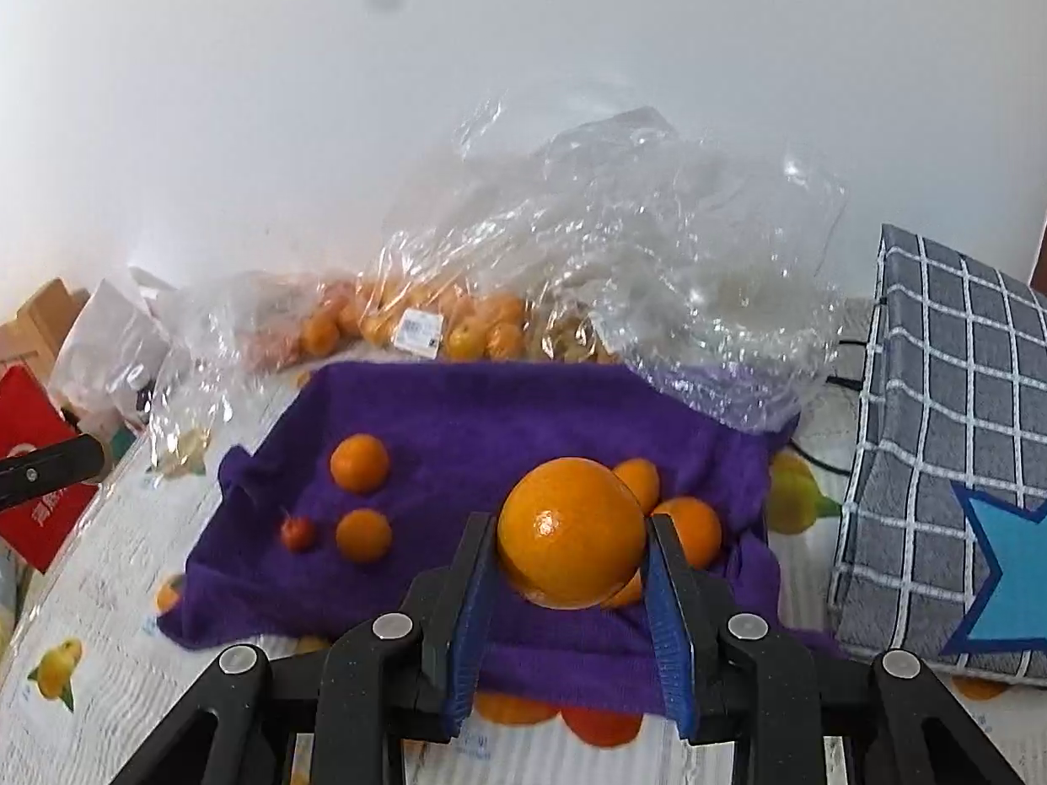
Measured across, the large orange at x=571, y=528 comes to 32 mm.
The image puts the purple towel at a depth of 369 mm.
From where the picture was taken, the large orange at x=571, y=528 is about 106 mm away.
